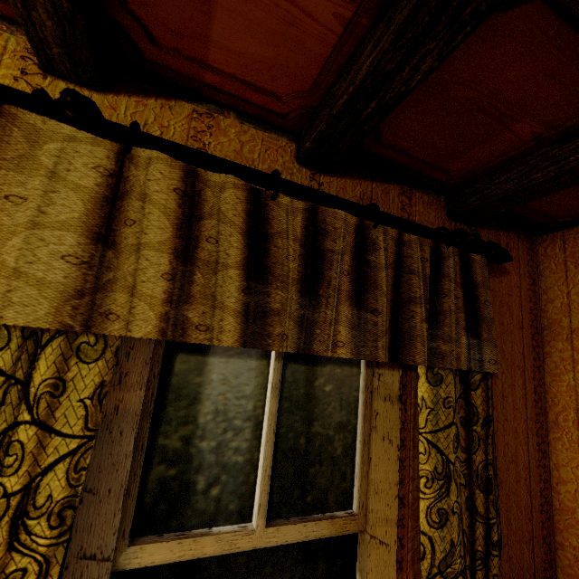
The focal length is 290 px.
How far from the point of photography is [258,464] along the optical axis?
3.35 feet

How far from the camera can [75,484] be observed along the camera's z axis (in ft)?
2.19

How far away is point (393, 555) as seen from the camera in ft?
3.53

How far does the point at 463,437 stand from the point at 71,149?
1.57 metres

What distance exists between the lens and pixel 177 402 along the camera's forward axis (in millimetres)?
949

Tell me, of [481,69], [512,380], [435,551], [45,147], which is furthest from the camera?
[512,380]

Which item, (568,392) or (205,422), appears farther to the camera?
(568,392)

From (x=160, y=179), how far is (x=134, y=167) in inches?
2.7

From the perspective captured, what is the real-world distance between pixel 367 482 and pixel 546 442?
45.6 inches

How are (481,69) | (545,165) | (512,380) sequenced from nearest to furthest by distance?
1. (481,69)
2. (545,165)
3. (512,380)

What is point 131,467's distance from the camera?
0.85 metres

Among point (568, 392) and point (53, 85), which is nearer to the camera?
point (53, 85)

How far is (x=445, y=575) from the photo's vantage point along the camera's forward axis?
3.26 ft

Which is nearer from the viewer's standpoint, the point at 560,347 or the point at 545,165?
the point at 545,165

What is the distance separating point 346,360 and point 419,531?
29.0 inches

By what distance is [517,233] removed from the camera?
1715 millimetres

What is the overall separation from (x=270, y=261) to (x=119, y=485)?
0.75 m

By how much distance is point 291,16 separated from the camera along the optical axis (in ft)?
2.52

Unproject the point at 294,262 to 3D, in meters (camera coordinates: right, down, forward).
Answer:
(0.02, -0.08, 0.88)

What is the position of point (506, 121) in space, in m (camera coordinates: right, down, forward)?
(0.77, -0.59, 1.02)

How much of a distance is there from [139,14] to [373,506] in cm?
177

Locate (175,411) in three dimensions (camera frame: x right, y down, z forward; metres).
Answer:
(-0.37, 0.40, 0.94)

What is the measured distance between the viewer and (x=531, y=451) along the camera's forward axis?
1496 mm
